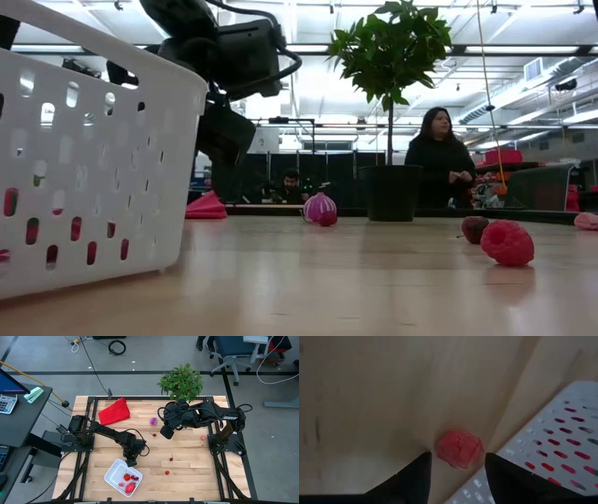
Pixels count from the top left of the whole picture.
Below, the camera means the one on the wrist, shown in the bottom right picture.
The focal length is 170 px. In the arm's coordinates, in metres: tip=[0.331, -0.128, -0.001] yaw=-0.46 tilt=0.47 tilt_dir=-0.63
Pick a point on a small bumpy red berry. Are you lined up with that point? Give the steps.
Small bumpy red berry: at (459, 449)
Going straight down, the gripper lands at: (458, 461)
Gap right in the picture ≈ -0.001 m
Gap up in the picture ≈ 0.012 m
Picture right, in the arm's axes = (cos(yaw), sin(yaw)) = (cos(-0.46), sin(-0.46)) = (0.896, -0.444)
Picture up, in the arm's axes = (-sin(yaw), cos(yaw)) = (0.444, 0.896)
Move = gap right × picture right + gap up × picture up = -0.001 × (0.896, -0.444) + 0.012 × (0.444, 0.896) = (0.004, 0.011) m
New position = tip + move = (0.331, -0.128) + (0.004, 0.011) = (0.335, -0.117) m
Length of the move = √(0.004² + 0.011²) = 0.012 m
Lined up (within 0.02 m)? 0.012 < 0.02, so yes
